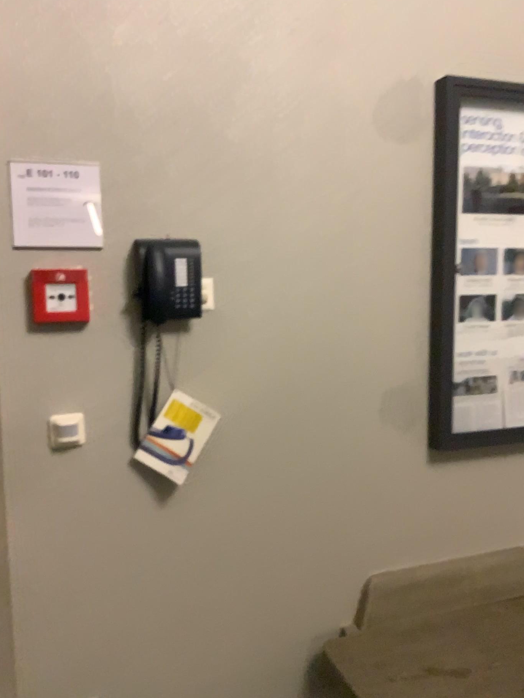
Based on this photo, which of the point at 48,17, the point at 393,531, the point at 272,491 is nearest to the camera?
the point at 48,17

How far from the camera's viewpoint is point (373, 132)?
1.82m

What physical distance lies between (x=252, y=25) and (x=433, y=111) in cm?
60

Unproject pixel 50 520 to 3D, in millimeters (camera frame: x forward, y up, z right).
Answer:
(1621, -447, -550)

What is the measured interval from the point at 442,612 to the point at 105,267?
1.49 meters

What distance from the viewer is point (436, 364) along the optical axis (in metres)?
1.91

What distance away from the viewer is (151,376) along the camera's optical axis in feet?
5.48

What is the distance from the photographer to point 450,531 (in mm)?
2070

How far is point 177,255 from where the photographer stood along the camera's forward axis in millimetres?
1604

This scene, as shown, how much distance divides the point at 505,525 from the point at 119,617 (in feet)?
4.31

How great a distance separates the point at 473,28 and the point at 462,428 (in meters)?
1.26

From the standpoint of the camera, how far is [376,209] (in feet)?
6.09

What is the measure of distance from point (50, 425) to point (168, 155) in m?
0.77

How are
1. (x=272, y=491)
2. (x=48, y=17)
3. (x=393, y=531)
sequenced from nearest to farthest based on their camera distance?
(x=48, y=17), (x=272, y=491), (x=393, y=531)

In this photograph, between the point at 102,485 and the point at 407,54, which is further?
the point at 407,54

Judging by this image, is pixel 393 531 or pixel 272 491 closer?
pixel 272 491

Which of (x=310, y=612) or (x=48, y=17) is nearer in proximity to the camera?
(x=48, y=17)

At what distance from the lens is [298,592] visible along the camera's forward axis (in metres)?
1.89

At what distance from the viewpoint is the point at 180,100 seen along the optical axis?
1.63 m

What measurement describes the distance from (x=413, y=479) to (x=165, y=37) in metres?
1.49

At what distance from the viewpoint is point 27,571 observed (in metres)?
1.61

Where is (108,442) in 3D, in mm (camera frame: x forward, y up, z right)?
(1654, -249, -409)

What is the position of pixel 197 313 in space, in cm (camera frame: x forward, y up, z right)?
(169, 10, -18)
